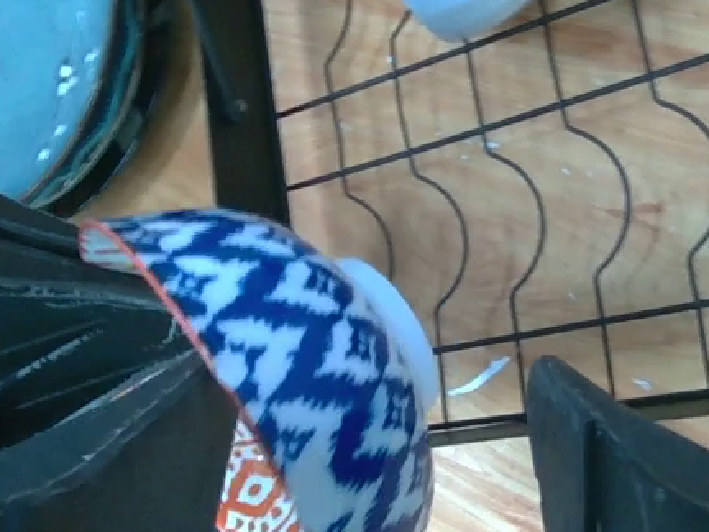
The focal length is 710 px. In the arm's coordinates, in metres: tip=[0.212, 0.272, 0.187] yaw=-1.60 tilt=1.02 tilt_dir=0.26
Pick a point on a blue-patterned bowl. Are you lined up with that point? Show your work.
Blue-patterned bowl: pixel (296, 321)
Going straight down, the gripper lands at: (380, 361)
Offset right in the image: about -0.005 m
Offset up in the image: about 0.008 m
Image right, in the arm's axes = (cos(yaw), sin(yaw)) = (cos(-1.60), sin(-1.60)) = (-0.029, -1.000)
Image up, in the arm's axes = (-sin(yaw), cos(yaw)) = (1.000, -0.029)
Move = offset right * image right + offset up * image up = -0.005 * (-0.029, -1.000) + 0.008 * (1.000, -0.029) = (0.008, 0.005) m
Target = tip + move = (0.212, 0.272) + (0.008, 0.005) = (0.220, 0.277) m
Distance to move = sqrt(0.008^2 + 0.005^2) = 0.009 m
Lined up (within 0.02 m)? 0.009 < 0.02, so yes
